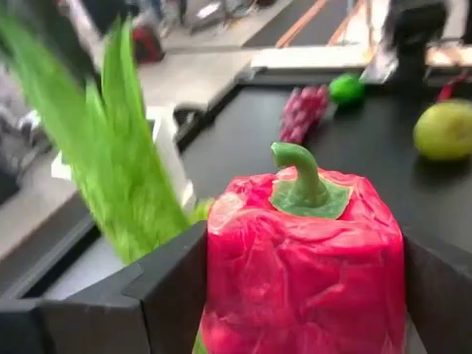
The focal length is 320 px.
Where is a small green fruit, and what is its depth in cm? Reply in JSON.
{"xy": [450, 127], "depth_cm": 38.0}
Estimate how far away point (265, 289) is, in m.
0.087
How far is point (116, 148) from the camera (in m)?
0.196
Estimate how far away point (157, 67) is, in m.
3.359
